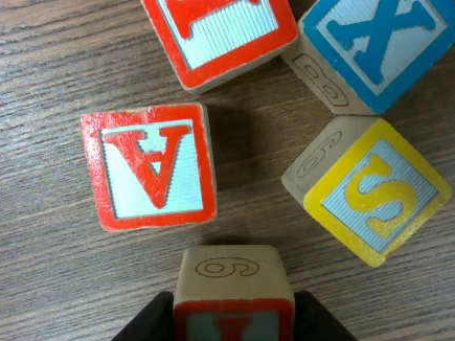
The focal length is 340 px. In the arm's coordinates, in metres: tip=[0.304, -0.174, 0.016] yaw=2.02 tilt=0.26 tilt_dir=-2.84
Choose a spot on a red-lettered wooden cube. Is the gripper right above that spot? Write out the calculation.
Red-lettered wooden cube: pixel (221, 36)
Spot straight below the gripper: (233, 309)
Gap right in the picture ≈ -0.003 m
Gap up in the picture ≈ 0.070 m
Picture right, in the arm's axes = (cos(yaw), sin(yaw)) = (cos(2.02), sin(2.02)) = (-0.434, 0.901)
Picture up, in the arm's axes = (-sin(yaw), cos(yaw)) = (-0.901, -0.434)
Move = gap right × picture right + gap up × picture up = -0.003 × (-0.434, 0.901) + 0.070 × (-0.901, -0.434) = (-0.062, -0.033) m
Goal = tip + move = (0.304, -0.174) + (-0.062, -0.033) = (0.242, -0.207) m
Distance to move = √((-0.062)² + (-0.033)²) = 0.070 m
Lined up (within 0.02 m)? 0.070 ≥ 0.02, so no
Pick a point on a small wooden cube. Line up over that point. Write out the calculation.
Small wooden cube: pixel (365, 184)
Spot straight below the gripper: (233, 309)
Gap right in the picture ≈ 0.034 m
Gap up in the picture ≈ 0.036 m
Picture right, in the arm's axes = (cos(yaw), sin(yaw)) = (cos(2.02), sin(2.02)) = (-0.434, 0.901)
Picture up, in the arm's axes = (-sin(yaw), cos(yaw)) = (-0.901, -0.434)
Move = gap right × picture right + gap up × picture up = 0.034 × (-0.434, 0.901) + 0.036 × (-0.901, -0.434) = (-0.047, 0.015) m
Goal = tip + move = (0.304, -0.174) + (-0.047, 0.015) = (0.257, -0.159) m
Distance to move = √((-0.047)² + 0.015²) = 0.049 m
Lined up already (within 0.02 m)? 0.049 ≥ 0.02, so no
